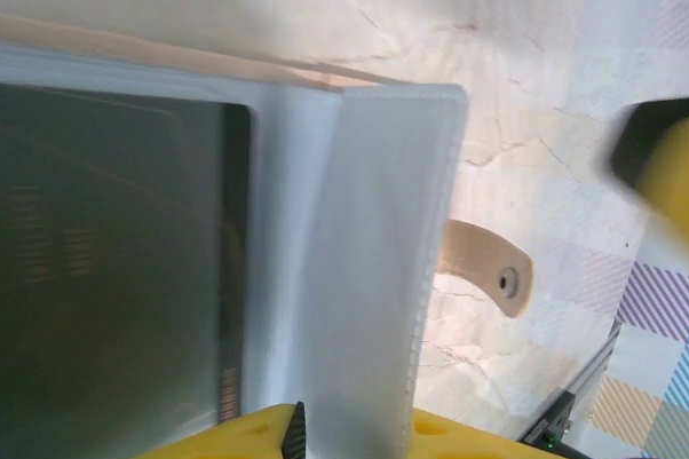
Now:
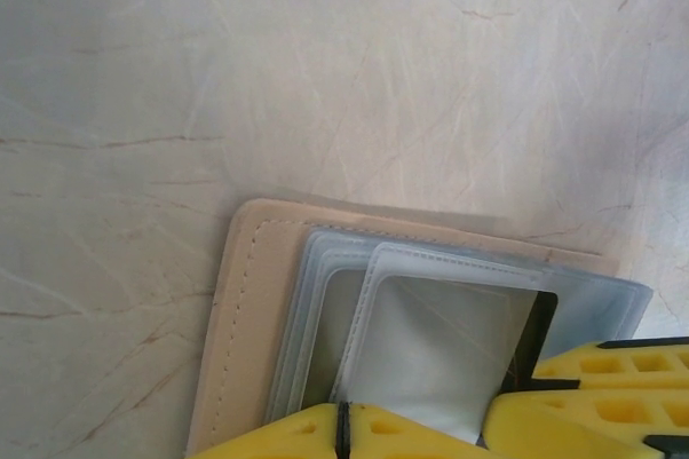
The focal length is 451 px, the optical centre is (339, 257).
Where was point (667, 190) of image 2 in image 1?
[521, 9]
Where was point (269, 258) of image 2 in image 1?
out of view
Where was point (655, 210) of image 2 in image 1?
[509, 34]
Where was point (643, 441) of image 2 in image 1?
moved
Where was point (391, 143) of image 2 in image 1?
out of view
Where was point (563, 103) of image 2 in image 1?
out of view
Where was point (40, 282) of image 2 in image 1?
out of view
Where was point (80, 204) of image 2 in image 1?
out of view
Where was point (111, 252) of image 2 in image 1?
out of view
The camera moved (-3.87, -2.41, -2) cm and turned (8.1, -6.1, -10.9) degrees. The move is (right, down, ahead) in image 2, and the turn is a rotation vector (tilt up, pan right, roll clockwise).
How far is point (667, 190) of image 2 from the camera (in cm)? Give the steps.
In image 1: (521, 9)
Lens distortion: small
Without the rotation = (521, 9) rotated by (-8.1, 6.1, 10.9) degrees = (605, 117)
Shift in y = 117 − 190 = -73 px
Pixels from centre = 117 − 257 = -140 px
Depth = (focal length × move down − pixels from centre × move ahead) / shift = (451 × (-2.41) − (-140) × (-2)) / (-73) = (-1086.91 − 280) / (-73) = -1366.91 / (-73) = 18.7 cm
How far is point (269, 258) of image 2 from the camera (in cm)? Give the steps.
In image 1: out of view, so can't triangulate
Estimated depth ≈ 7.9 cm
